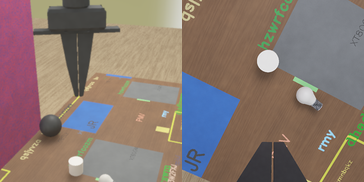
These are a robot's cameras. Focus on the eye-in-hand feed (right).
quick check: the cap seen at (267, 60) or point (333, 170) closer to cam?
[1] point (333, 170)
[2] the cap seen at (267, 60)
2
What depth would a depth sensor at the camera report for the bulb seen at (308, 98)?
[1] 19.5 cm
[2] 32.7 cm
2
Could you estimate how far point (212, 113) is from the camera?
[1] 35.8 cm
[2] 18.8 cm
[3] 68.3 cm
[4] 130.0 cm
1
Work out how far point (280, 42) is from the cap seen at (267, 60).
[1] 5.9 cm
[2] 4.2 cm
2
What is the Euclidean distance between point (199, 113) and the bulb seen at (308, 98)?
[1] 6.6 cm
[2] 17.0 cm
[3] 10.6 cm
[4] 27.4 cm
2
